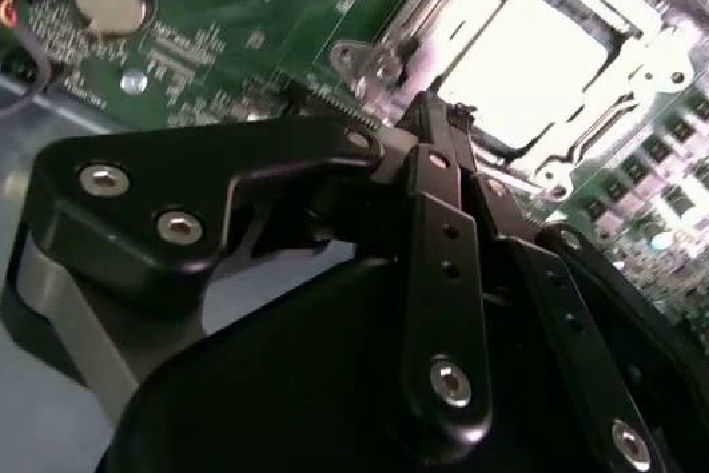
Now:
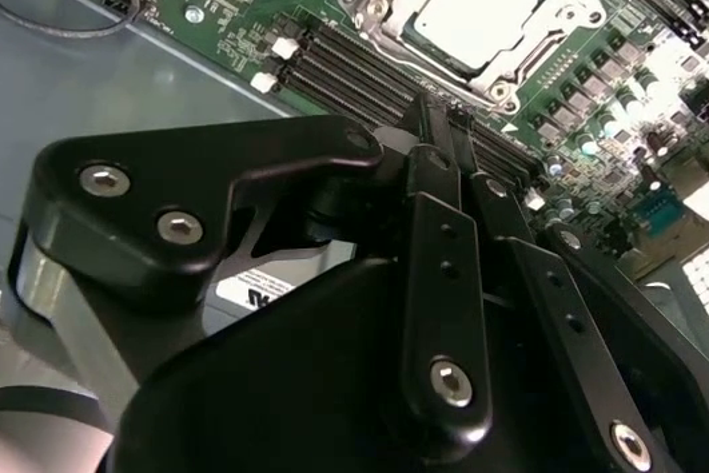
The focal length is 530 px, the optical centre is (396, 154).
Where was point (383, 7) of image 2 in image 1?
[395, 69]
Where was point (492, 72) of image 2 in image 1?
[539, 152]
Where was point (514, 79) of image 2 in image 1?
[568, 159]
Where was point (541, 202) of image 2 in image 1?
hidden
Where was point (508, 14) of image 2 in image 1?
[564, 76]
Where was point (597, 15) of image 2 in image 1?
[679, 75]
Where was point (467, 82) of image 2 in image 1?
[506, 164]
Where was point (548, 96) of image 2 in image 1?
[607, 177]
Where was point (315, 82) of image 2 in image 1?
hidden
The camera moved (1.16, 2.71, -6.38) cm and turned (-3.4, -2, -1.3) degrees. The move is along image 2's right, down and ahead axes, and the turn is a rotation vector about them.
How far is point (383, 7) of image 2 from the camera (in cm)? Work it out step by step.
Match in image 1: (395, 69)
Lens distortion: small
With the camera's turn undone = (395, 69) rotated by (3.4, 2, 1.3) degrees = (416, 37)
Disparity in x = 416 - 383 = 33 px
Pixels from centre = 416 - 396 = 20 px
Depth = (focal length * move right - pixels from centre * move ahead) / disparity = (530 * 1.16 - 20 * (-6.38)) / 33 = (614.8 - (-127.6)) / 33 = 742.4 / 33 = 22.5 cm
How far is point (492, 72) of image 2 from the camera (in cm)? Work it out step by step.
Match in image 1: (539, 152)
Lens distortion: small
With the camera's turn undone = (539, 152) rotated by (3.4, 2, 1.3) degrees = (560, 124)
Disparity in x = 560 - 492 = 68 px
Pixels from centre = 560 - 396 = 164 px
Depth = (focal length * move right - pixels from centre * move ahead) / disparity = (530 * 1.16 - 164 * (-6.38)) / 68 = (614.8 - (-1046.32)) / 68 = 1661.12 / 68 = 24.4 cm
